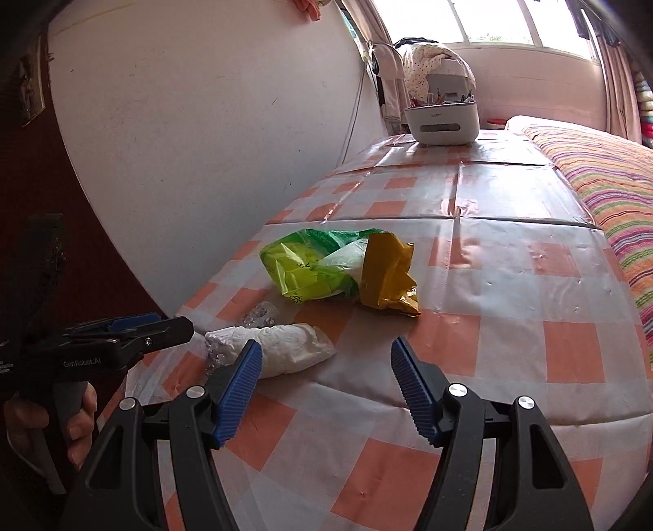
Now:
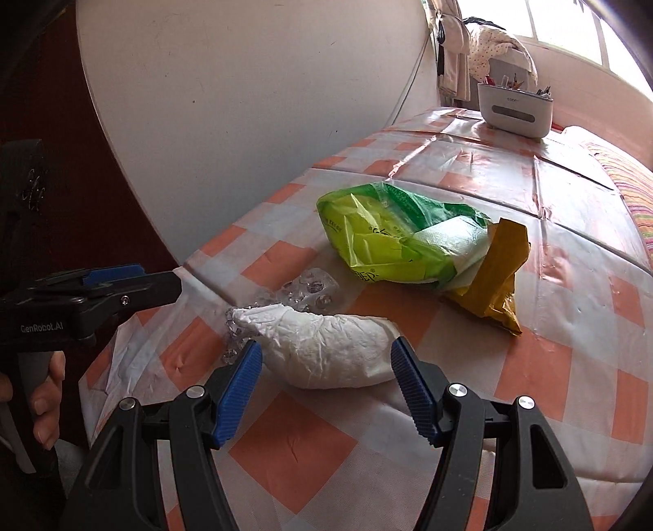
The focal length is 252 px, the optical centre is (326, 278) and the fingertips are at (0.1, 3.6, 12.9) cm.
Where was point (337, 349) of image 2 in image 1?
[270, 346]
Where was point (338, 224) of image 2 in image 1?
[272, 267]
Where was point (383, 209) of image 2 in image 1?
[307, 248]
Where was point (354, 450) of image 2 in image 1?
[294, 416]
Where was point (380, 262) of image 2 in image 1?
[303, 287]
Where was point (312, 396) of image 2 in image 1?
[263, 384]
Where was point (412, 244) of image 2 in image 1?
[317, 269]
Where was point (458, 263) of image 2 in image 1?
[354, 274]
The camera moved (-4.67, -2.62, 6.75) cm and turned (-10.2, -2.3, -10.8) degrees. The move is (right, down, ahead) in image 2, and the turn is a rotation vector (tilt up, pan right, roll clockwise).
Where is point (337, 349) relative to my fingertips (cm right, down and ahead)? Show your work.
Match in image 1: (270, 346)
Lens distortion: too large to triangulate
Depth ≈ 12.4 cm
Right of the camera = (x - centre x) × depth / focal length = (337 - 326) × 12.4 / 252 = 0.5 cm
Down from the camera = (y - centre y) × depth / focal length = (349 - 278) × 12.4 / 252 = 3.5 cm
From the fingertips = (right, down, depth) - fingertips = (0.5, 3.5, 12.4) - (0.1, 3.6, 12.9) = (0.4, -0.1, -0.5) cm
Would the fingertips close on that exact spot? yes
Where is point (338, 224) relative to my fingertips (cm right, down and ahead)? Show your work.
Match in image 1: (272, 267)
Lens distortion: small
With the camera's turn undone = (272, 267) rotated by (10.2, 2.3, 10.8) degrees = (288, 212)
Shift in x = 288 - 338 = -50 px
Pixels from centre = 288 - 326 = -38 px
Depth = (focal length × move right - pixels from centre × move ahead) / shift = (252 × (-4.67) - (-38) × 6.75) / (-50) = (-1176.84 - (-256.5)) / (-50) = -920.34 / (-50) = 18.4 cm
Right of the camera = (x - centre x) × depth / focal length = (338 - 326) × 18.4 / 252 = 0.9 cm
Down from the camera = (y - centre y) × depth / focal length = (224 - 278) × 18.4 / 252 = -3.9 cm
From the fingertips = (right, down, depth) - fingertips = (0.9, -3.9, 18.4) - (0.1, 3.6, 12.9) = (0.8, -7.5, 5.5) cm
Would the fingertips close on that exact spot? no
